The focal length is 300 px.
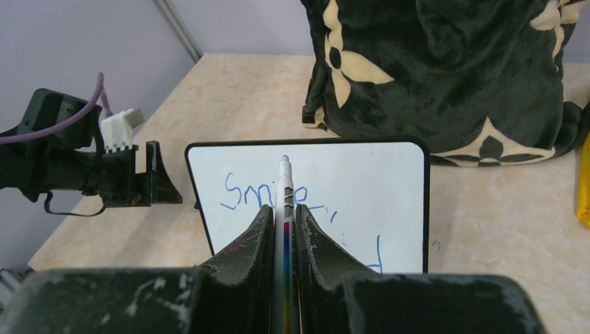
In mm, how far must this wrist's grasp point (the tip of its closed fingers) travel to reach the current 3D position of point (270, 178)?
216

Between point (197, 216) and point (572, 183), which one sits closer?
point (572, 183)

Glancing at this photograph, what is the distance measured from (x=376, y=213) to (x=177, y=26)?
0.834 metres

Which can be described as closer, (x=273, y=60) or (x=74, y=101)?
(x=74, y=101)

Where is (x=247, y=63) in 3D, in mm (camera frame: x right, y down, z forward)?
(-131, -288, 822)

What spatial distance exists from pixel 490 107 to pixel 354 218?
8.64 inches

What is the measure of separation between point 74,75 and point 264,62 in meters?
0.448

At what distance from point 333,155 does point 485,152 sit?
0.245 metres

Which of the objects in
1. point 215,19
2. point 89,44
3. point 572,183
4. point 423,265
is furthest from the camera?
point 215,19

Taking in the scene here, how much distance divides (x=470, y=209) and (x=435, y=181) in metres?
0.064

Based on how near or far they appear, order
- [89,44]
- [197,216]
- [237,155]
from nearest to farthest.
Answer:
1. [237,155]
2. [197,216]
3. [89,44]

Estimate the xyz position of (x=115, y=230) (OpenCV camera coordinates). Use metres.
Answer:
(-0.370, 0.127, 0.613)

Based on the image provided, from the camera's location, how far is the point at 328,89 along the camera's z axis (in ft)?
1.649

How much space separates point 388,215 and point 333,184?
2.64 inches

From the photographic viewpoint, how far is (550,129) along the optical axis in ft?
1.319

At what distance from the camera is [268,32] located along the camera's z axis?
0.769 meters

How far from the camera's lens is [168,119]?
784mm

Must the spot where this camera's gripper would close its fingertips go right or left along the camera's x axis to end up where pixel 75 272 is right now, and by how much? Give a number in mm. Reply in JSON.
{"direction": "left", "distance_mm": 21}

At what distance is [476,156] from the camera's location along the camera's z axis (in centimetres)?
42.7

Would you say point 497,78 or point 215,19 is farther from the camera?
point 215,19

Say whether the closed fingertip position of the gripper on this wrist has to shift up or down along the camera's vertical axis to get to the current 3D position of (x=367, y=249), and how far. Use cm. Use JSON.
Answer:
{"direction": "down", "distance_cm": 7.3}

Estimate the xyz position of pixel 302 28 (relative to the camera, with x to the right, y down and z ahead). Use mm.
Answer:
(17, -336, 716)

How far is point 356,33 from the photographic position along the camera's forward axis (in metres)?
0.375

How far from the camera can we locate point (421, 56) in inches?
13.27

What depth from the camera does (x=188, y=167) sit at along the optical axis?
16.02 inches

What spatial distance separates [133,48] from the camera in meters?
0.795

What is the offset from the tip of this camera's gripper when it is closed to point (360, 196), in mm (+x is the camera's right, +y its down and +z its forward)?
(74, 9, 179)
